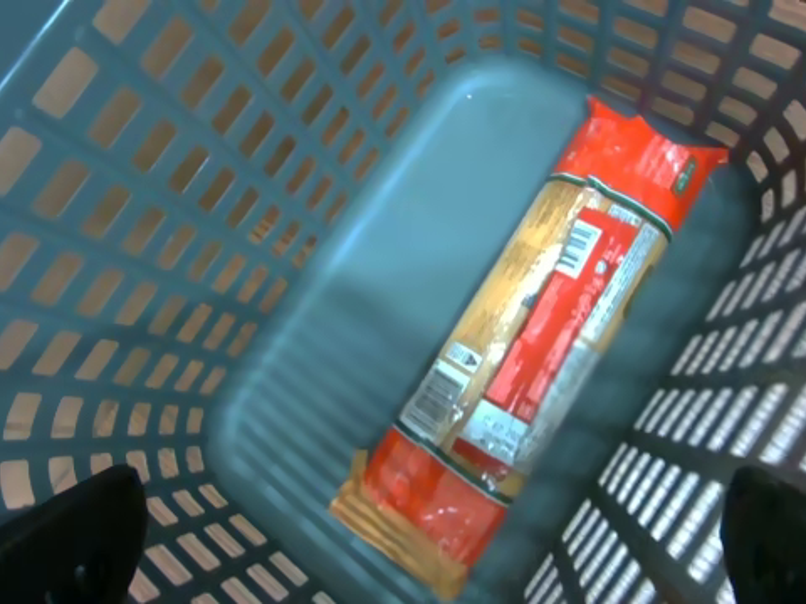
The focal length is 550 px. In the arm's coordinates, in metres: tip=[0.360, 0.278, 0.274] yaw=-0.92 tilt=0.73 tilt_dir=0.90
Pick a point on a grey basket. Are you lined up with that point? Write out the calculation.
Grey basket: at (212, 183)
Going straight down, the gripper lands at: (507, 459)
Offset right in the image: about -0.139 m
Offset up in the image: about 0.136 m
Image right, in the arm's axes = (cos(yaw), sin(yaw)) = (cos(-0.92), sin(-0.92)) = (0.606, -0.796)
Image up, in the arm's axes = (-sin(yaw), cos(yaw)) = (0.796, 0.606)
Move = offset right * image right + offset up * image up = -0.139 * (0.606, -0.796) + 0.136 * (0.796, 0.606) = (0.024, 0.193) m
Target = tip + move = (0.360, 0.278) + (0.024, 0.193) = (0.384, 0.471) m
Length of the move = sqrt(0.024^2 + 0.193^2) = 0.194 m
Lined up (within 0.02 m)? 0.194 >= 0.02, so no
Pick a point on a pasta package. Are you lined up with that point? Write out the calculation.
Pasta package: at (429, 492)
Going straight down, the gripper lands at: (507, 459)
Offset right in the image: about -0.045 m
Offset up in the image: about -0.020 m
Image right, in the arm's axes = (cos(yaw), sin(yaw)) = (cos(-0.92), sin(-0.92)) = (0.606, -0.796)
Image up, in the arm's axes = (-sin(yaw), cos(yaw)) = (0.796, 0.606)
Move = offset right * image right + offset up * image up = -0.045 * (0.606, -0.796) + (-0.020) * (0.796, 0.606) = (-0.043, 0.024) m
Target = tip + move = (0.360, 0.278) + (-0.043, 0.024) = (0.317, 0.302) m
Length of the move = sqrt((-0.043)^2 + 0.024^2) = 0.049 m
Lined up (within 0.02 m)? 0.049 >= 0.02, so no
